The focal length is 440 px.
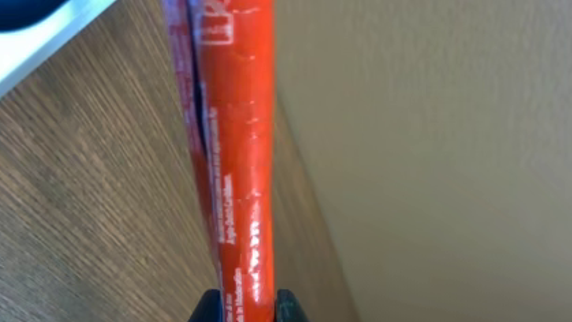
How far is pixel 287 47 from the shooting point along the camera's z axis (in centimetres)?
28.8

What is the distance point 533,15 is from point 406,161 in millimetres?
137

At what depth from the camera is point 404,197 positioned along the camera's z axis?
0.366 m

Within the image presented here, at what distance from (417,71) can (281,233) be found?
169 millimetres

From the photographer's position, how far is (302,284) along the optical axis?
1.380 feet

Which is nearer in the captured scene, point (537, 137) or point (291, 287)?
point (537, 137)

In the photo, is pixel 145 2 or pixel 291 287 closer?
pixel 145 2

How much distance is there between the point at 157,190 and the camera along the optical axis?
22.1 centimetres

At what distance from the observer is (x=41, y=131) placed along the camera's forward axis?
0.157 metres

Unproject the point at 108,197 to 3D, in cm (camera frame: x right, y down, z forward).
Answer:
(-7.8, 1.6, 19.0)

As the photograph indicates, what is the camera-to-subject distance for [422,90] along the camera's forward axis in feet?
0.910

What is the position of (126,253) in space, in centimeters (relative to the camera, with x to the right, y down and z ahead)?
(-7.6, 4.4, 20.5)

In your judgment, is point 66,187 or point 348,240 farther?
point 348,240

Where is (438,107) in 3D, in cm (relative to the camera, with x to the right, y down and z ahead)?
(9.5, -3.4, 28.3)

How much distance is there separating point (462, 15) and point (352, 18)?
0.057 meters

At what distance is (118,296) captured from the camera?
20.2cm

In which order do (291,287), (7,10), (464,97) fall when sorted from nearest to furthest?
(7,10), (464,97), (291,287)

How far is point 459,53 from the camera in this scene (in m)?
0.249

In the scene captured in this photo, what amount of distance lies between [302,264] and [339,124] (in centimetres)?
15.2

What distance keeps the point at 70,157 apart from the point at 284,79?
0.174 metres

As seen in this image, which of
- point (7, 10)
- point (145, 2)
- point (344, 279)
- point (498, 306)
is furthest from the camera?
point (344, 279)

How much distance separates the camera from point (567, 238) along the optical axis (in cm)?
33.2
